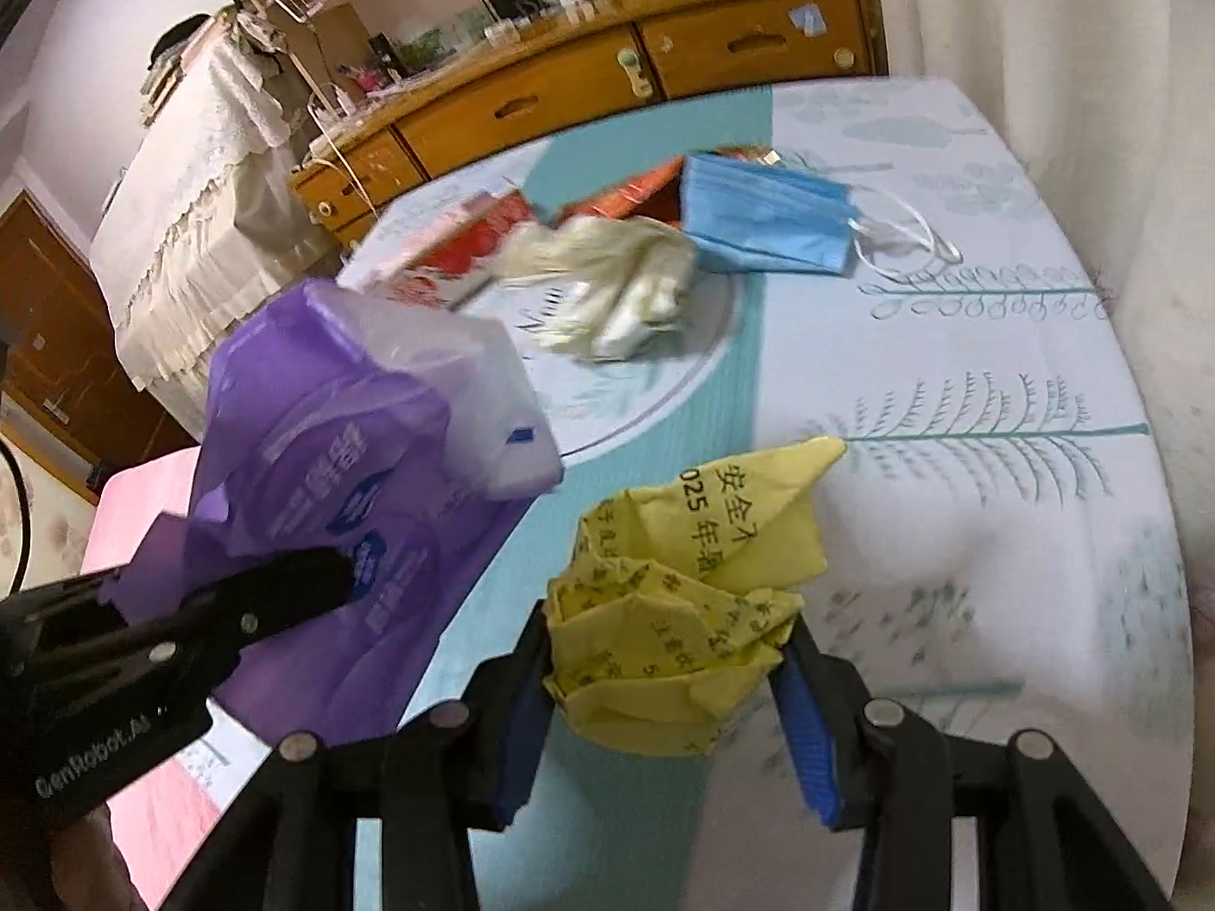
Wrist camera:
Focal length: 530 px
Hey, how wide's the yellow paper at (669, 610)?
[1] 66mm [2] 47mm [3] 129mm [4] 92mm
2

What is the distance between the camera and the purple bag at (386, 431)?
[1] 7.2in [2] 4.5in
2

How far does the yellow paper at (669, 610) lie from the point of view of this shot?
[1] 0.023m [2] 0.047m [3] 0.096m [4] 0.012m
3

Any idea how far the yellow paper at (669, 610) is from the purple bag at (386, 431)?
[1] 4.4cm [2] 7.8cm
2

